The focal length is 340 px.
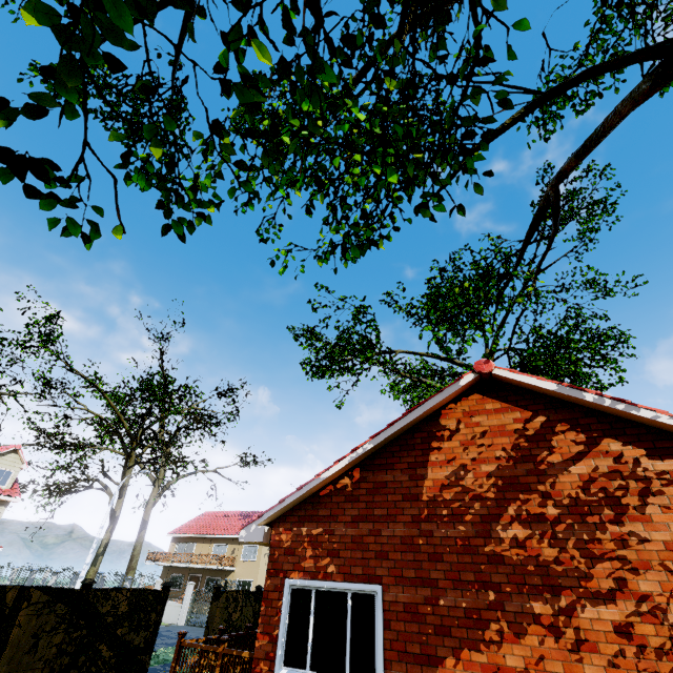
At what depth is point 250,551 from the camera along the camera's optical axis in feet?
118

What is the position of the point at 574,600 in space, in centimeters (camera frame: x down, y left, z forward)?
(399, -359, 508)

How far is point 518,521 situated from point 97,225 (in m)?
7.19

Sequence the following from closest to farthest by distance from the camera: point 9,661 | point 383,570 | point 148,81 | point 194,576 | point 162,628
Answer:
1. point 148,81
2. point 383,570
3. point 9,661
4. point 162,628
5. point 194,576

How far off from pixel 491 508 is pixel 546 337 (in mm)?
26706

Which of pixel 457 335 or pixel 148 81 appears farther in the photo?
pixel 457 335

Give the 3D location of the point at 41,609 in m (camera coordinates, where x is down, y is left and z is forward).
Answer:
(6.82, 7.37, 8.41)

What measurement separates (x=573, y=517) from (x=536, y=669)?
2204 mm

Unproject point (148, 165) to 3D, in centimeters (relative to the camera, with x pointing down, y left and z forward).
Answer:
(-284, 312, 559)

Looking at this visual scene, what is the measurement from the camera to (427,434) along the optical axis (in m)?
7.34

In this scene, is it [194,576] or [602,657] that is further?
[194,576]

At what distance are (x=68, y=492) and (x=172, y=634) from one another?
49.8ft

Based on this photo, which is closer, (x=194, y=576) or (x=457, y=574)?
(x=457, y=574)

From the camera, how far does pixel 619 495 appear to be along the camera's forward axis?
5.55 m

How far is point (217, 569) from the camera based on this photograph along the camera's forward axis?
36.2 meters

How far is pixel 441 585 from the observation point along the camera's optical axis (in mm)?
5797

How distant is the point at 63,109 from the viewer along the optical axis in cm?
171

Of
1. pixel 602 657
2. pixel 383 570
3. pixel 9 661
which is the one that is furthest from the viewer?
pixel 9 661

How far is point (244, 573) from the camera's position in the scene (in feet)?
114

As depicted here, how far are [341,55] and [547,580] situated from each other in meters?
7.20

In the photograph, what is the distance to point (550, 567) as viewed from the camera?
212 inches

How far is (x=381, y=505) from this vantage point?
271 inches

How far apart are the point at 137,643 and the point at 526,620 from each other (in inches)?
457
